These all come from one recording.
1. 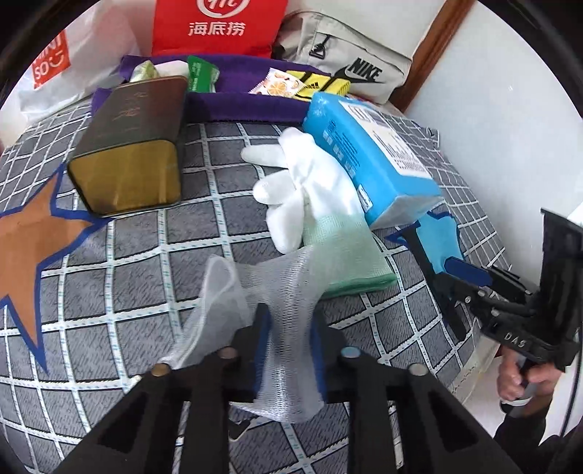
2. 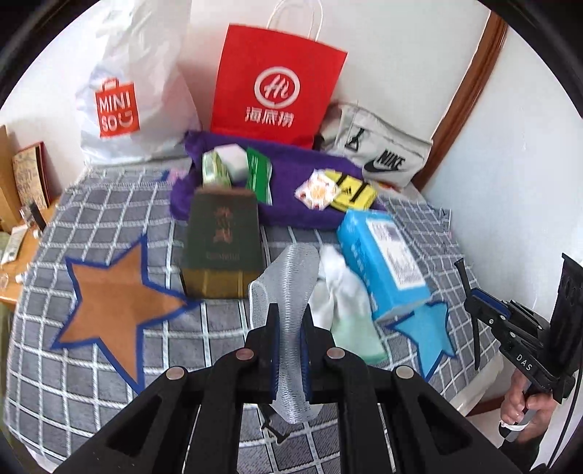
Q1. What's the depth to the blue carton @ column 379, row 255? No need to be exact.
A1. about 27 centimeters

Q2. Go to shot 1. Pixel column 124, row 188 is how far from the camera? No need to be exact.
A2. about 12 centimeters

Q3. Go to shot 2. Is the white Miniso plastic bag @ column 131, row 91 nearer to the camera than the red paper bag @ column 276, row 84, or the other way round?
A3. the white Miniso plastic bag

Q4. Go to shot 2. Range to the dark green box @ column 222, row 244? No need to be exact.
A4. about 21 centimeters

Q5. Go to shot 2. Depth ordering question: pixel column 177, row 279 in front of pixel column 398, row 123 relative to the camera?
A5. yes

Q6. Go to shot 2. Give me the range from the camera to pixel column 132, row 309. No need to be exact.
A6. about 19 centimeters

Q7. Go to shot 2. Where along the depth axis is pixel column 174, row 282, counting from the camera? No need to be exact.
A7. about 23 centimeters

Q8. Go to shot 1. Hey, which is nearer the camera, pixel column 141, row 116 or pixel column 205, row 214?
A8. pixel column 141, row 116

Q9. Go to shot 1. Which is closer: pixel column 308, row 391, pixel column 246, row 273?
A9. pixel column 308, row 391

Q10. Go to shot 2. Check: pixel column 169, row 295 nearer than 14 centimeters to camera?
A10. no

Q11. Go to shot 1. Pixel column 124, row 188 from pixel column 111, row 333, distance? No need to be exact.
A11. about 9 centimeters

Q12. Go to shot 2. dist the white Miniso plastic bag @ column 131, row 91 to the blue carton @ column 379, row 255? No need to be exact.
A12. about 43 centimeters

